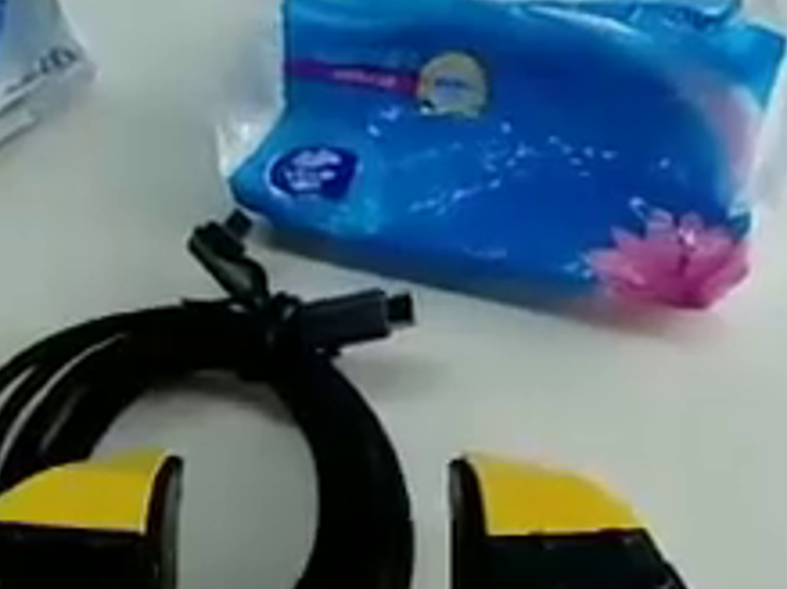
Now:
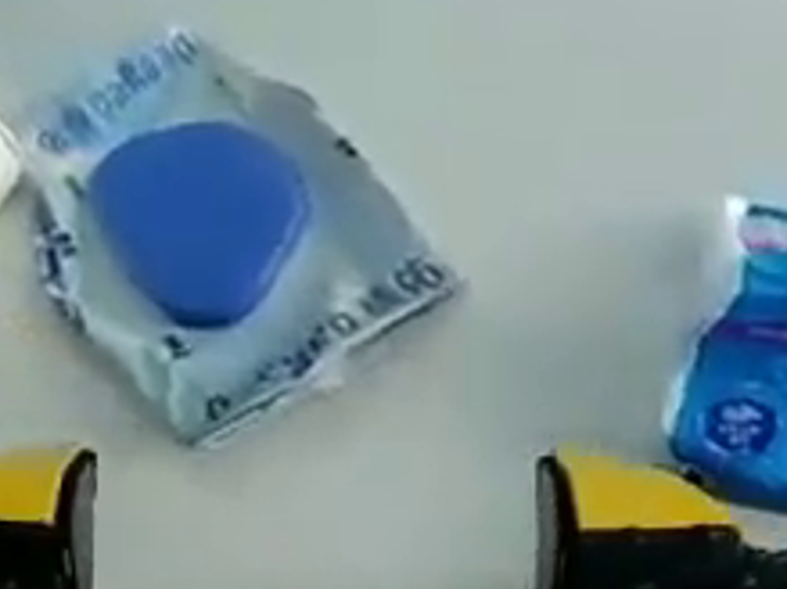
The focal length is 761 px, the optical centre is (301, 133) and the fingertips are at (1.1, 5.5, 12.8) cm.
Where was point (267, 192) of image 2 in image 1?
out of view
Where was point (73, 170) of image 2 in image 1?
out of view
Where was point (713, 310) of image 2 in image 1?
[277, 51]
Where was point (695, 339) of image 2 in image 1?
[279, 87]
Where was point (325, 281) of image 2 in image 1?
out of view
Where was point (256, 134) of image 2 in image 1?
out of view
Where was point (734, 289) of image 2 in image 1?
[280, 18]
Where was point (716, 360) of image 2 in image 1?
[305, 110]
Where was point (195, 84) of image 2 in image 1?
out of view
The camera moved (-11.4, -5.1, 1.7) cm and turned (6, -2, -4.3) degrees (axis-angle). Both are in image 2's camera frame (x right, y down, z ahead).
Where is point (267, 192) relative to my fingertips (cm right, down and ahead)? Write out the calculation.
Match in image 1: out of view, so can't triangulate
Depth by eye ~ 29.0 cm
Right of the camera = (x - centre x) * depth / focal length = (267 - 301) * 29.0 / 761 = -1.3 cm
Down from the camera = (y - centre y) * depth / focal length = (192 - 133) * 29.0 / 761 = 2.2 cm
From the fingertips = (right, down, depth) - fingertips = (-1.3, 2.2, 29.0) - (1.1, 5.5, 12.8) = (-2.4, -3.3, 16.2) cm
Is that point where the fingertips would close? no
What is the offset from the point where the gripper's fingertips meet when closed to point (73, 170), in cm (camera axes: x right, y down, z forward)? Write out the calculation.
Match in image 1: out of view, so can't triangulate
Depth by eye ~ 33.4 cm
Right of the camera ~ -10.4 cm
Down from the camera ~ 1.7 cm
From the fingertips = (right, down, depth) - fingertips = (-10.4, 1.7, 33.4) - (1.1, 5.5, 12.8) = (-11.5, -3.8, 20.6) cm
Is that point where the fingertips would close? no
